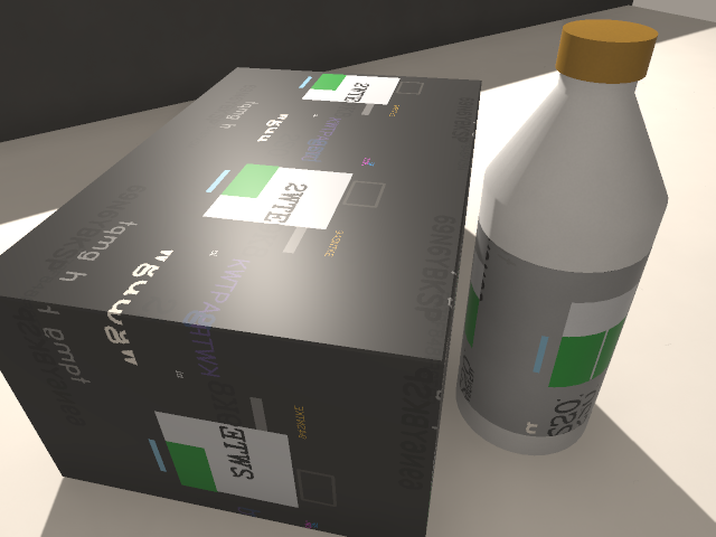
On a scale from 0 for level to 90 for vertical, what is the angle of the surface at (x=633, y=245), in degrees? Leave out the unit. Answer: 90
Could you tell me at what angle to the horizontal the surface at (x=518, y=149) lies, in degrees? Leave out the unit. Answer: 60
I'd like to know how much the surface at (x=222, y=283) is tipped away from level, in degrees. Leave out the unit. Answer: 0
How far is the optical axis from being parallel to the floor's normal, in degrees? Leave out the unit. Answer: 53
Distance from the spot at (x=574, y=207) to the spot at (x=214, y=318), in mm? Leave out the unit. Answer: 129
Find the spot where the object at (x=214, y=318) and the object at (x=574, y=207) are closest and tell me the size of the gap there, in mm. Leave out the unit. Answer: 6
